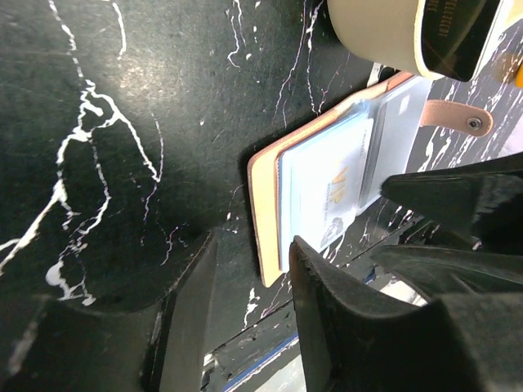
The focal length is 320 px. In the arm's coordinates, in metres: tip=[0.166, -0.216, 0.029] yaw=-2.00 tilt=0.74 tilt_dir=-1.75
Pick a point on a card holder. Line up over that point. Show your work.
Card holder: at (264, 167)
Spot straight below the gripper: (231, 221)
Error right in the picture ≈ 0.015 m
Error up in the picture ≈ 0.029 m
Picture right, in the arm's axes = (cos(yaw), sin(yaw)) = (cos(-2.00), sin(-2.00)) = (-0.416, -0.909)
Picture up, in the arm's axes = (-sin(yaw), cos(yaw)) = (0.909, -0.416)
Move = error right × picture right + error up × picture up = 0.015 × (-0.416, -0.909) + 0.029 × (0.909, -0.416) = (0.020, -0.026) m
Target = tip + move = (0.166, -0.216) + (0.020, -0.026) = (0.186, -0.242) m
Length of the move = √(0.020² + (-0.026)²) = 0.033 m
Lined up already (within 0.02 m)? 0.033 ≥ 0.02, so no
